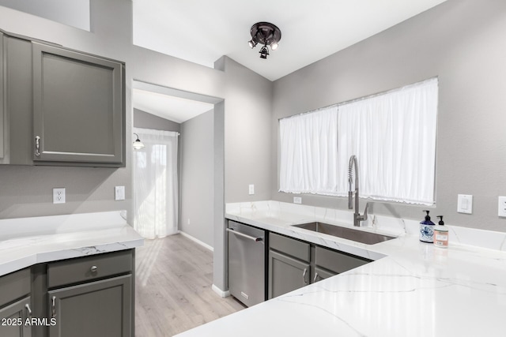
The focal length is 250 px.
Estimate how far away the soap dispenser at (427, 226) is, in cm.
161.1
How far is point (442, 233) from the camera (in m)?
1.519
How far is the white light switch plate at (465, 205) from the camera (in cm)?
159.1
